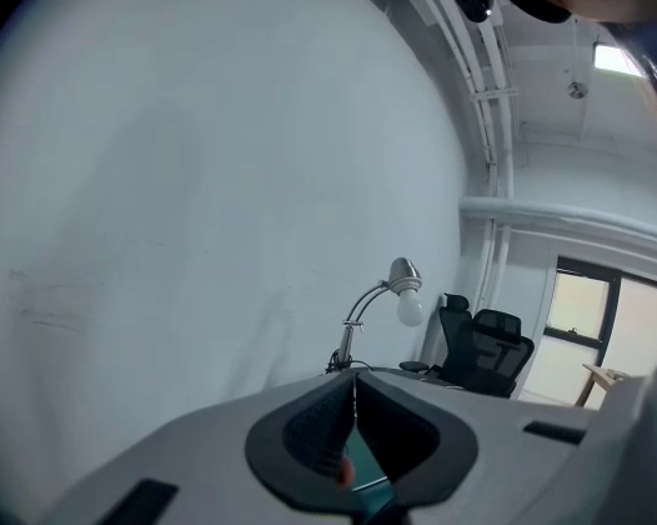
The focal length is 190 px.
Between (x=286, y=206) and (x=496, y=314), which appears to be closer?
(x=286, y=206)

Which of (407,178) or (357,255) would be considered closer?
(357,255)

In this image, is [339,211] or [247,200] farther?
[339,211]

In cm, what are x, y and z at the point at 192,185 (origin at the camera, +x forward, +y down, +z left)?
(39.8, -18.5, 32.3)

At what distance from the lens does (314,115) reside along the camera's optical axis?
0.566 meters

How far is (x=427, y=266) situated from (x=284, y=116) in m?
1.356

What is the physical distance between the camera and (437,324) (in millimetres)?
1903

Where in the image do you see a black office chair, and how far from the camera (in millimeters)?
(493,341), 902 millimeters

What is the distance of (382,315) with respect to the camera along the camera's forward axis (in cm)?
101.0

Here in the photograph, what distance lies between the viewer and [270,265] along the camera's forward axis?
0.557 metres

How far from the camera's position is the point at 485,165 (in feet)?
6.385

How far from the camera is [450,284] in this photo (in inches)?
78.76

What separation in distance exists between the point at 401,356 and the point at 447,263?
1.131 m

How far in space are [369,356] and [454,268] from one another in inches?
69.07

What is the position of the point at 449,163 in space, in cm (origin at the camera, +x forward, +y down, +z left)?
(147.7, -97.8, -110.1)

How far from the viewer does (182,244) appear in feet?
1.320

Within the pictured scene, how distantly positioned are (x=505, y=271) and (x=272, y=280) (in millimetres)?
2540

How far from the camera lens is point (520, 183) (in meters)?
1.588
